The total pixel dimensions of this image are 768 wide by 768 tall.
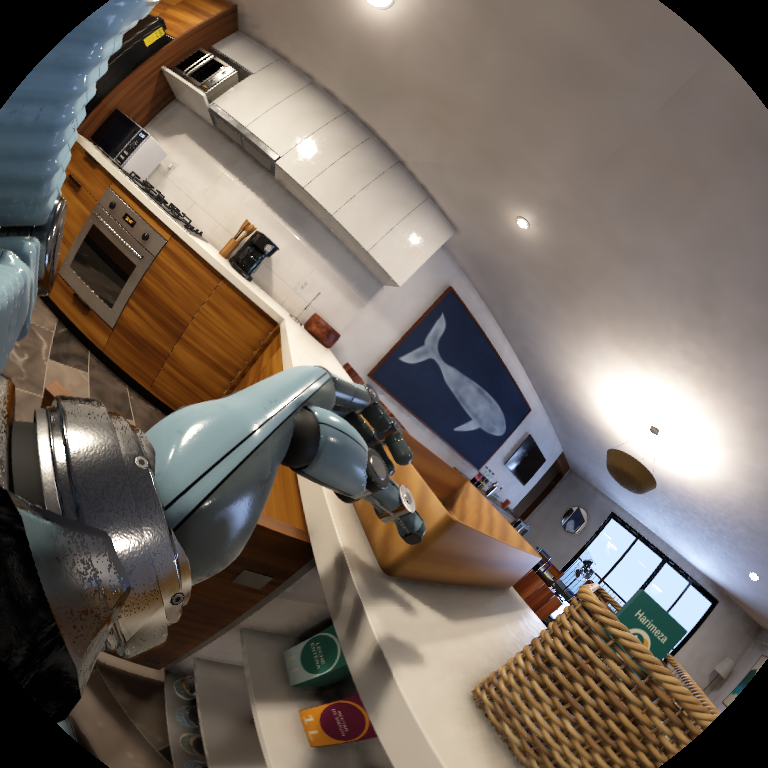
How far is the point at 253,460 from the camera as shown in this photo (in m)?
0.067

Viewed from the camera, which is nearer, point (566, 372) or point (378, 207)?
point (378, 207)

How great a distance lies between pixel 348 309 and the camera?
213.3 cm

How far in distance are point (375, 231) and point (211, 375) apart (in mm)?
1355

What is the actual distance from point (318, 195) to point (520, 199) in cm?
118.6

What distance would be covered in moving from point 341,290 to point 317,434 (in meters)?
2.104

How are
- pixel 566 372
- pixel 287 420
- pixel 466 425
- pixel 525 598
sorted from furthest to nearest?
pixel 466 425
pixel 566 372
pixel 525 598
pixel 287 420

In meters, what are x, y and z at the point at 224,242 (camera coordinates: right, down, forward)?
(-1.123, -0.996, 1.612)

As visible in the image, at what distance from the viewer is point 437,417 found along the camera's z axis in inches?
110.65

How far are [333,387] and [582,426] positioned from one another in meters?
3.652

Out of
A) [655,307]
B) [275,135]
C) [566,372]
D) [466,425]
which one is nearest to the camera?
[655,307]

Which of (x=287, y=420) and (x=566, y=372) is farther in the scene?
(x=566, y=372)

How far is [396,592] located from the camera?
21.7 cm

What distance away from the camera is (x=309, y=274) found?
192.9 cm

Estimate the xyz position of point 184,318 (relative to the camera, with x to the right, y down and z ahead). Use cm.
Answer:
(-107.1, -35.2, 123.9)

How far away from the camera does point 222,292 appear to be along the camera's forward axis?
1.276 m

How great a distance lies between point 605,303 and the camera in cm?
123.8

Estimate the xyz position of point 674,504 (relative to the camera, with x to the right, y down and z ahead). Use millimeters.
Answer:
(3280, 1361, 1782)

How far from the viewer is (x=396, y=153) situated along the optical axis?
1.476m

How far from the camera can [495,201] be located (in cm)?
130.5

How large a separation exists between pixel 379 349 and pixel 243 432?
2.302m

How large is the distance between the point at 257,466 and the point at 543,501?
20.266 ft

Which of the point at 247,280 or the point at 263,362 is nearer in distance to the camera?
the point at 263,362
